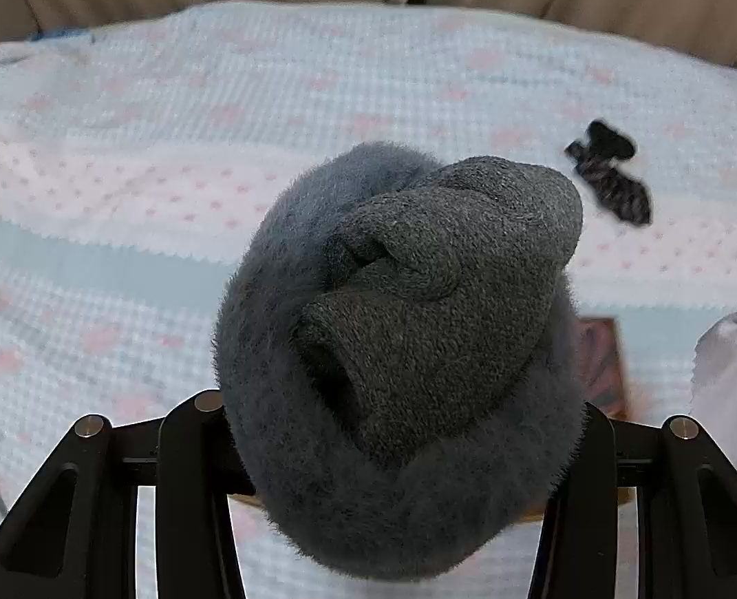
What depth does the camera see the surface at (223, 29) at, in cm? 62.6 cm
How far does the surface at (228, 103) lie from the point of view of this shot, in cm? 55.8 cm
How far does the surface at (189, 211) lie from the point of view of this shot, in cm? 48.9 cm
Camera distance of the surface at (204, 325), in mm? 433 mm
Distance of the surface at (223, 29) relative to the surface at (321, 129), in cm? 34.1 cm
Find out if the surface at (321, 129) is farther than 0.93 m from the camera nope
